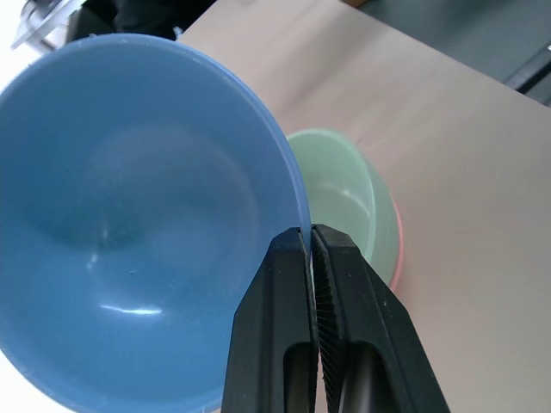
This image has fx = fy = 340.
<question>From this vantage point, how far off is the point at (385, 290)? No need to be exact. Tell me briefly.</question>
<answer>That's 7 cm.</answer>
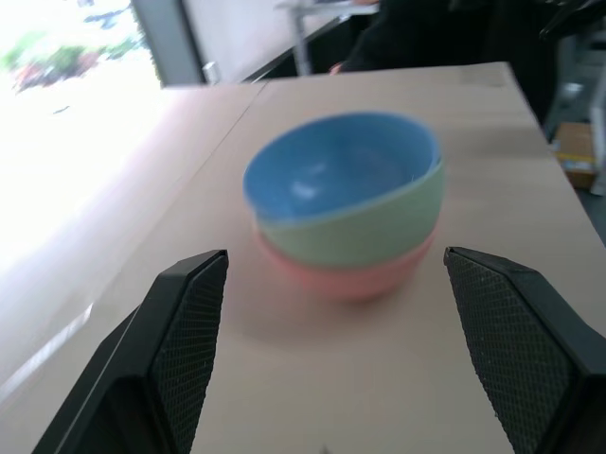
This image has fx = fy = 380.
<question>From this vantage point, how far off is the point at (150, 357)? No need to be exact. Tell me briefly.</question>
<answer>That's 6 cm.</answer>
